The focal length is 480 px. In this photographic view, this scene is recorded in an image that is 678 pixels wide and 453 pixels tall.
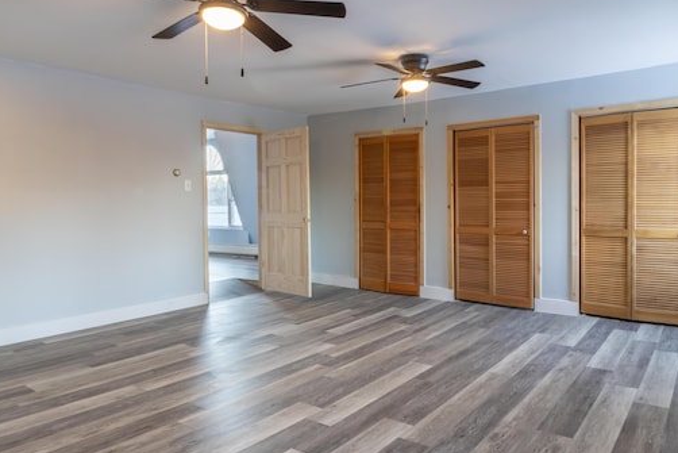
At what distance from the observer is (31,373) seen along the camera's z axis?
11.4ft

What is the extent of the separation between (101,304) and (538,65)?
481 cm

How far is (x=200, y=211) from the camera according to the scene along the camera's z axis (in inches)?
223

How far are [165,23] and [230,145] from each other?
6.52 metres

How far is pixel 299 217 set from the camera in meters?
6.13

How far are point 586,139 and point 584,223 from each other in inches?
34.2

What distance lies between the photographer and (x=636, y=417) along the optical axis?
9.00 feet

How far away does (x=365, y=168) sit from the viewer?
663 centimetres

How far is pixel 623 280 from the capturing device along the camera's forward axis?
487 centimetres

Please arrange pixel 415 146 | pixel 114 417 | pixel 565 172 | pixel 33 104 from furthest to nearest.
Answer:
pixel 415 146, pixel 565 172, pixel 33 104, pixel 114 417

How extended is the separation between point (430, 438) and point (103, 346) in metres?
2.94

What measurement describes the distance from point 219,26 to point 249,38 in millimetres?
967

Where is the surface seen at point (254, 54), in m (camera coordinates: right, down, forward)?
(-0.71, -1.44, 4.04)

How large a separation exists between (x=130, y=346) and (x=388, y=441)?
2.59 meters

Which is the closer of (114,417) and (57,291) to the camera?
(114,417)

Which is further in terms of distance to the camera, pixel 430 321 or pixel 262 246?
pixel 262 246

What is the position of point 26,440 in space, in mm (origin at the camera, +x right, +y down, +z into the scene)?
(-1633, 1114, 2510)

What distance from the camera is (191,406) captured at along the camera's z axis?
2899 millimetres

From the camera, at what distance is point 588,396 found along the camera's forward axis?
3.03 metres

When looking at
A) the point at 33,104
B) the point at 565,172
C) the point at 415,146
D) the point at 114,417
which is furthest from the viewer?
the point at 415,146

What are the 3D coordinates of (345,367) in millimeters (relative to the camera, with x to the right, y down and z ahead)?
(45, 1036, 3552)

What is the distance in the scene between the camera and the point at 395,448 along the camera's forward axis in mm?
2404

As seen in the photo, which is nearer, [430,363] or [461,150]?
[430,363]
